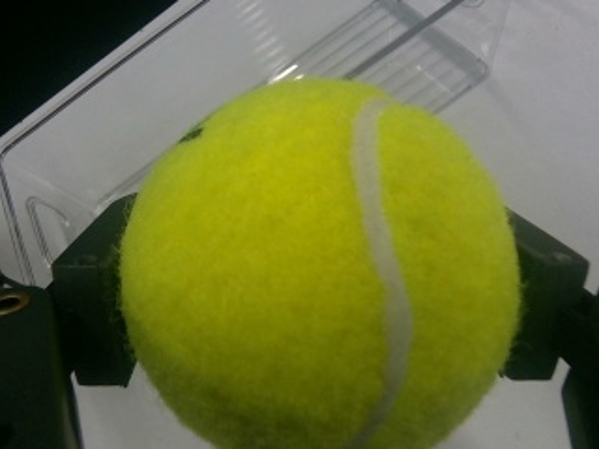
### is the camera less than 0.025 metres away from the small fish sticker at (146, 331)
I don't see any small fish sticker in this image.

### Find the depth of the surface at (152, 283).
0.059 metres.

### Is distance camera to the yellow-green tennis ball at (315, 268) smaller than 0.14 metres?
Yes.

